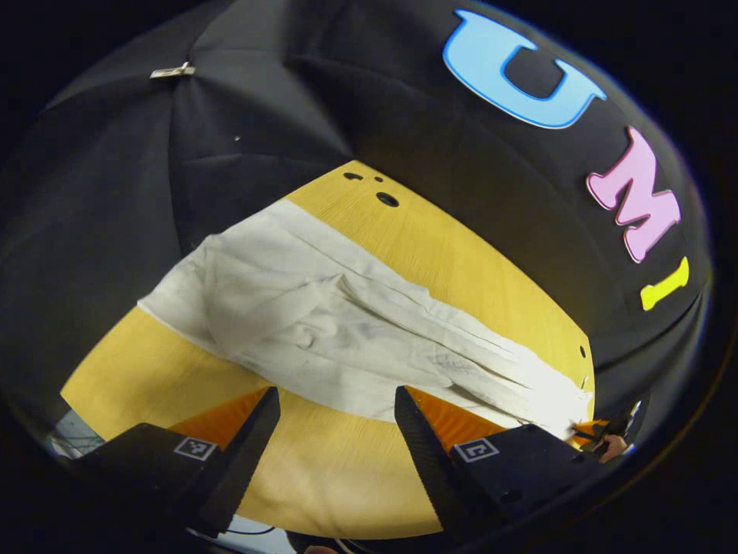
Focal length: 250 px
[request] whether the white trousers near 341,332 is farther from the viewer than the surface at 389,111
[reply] no
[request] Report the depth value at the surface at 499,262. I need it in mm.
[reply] 529mm
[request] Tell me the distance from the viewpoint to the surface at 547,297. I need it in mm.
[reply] 571mm
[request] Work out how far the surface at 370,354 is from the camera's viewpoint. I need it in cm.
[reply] 21.9cm
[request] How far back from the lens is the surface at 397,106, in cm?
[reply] 39.4cm
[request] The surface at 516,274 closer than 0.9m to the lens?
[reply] yes
